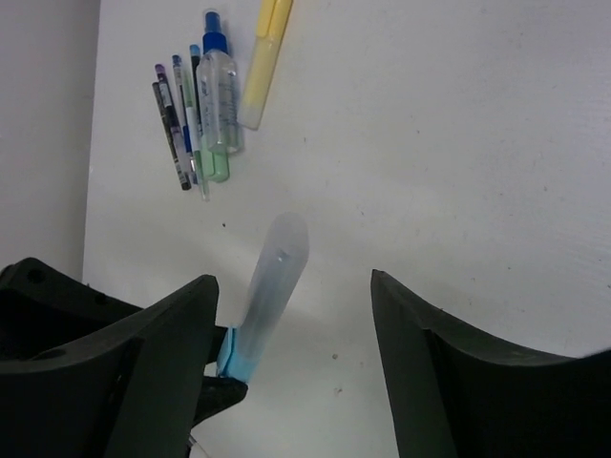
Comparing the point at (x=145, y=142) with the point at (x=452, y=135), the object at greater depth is the point at (x=145, y=142).
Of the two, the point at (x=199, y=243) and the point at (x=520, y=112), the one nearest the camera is the point at (x=520, y=112).
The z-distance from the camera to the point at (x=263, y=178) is 0.338 m.
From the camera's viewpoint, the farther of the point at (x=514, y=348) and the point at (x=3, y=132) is the point at (x=3, y=132).
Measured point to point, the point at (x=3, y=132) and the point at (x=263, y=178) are 0.477 m apart.
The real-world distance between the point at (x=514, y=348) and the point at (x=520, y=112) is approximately 0.171 m.
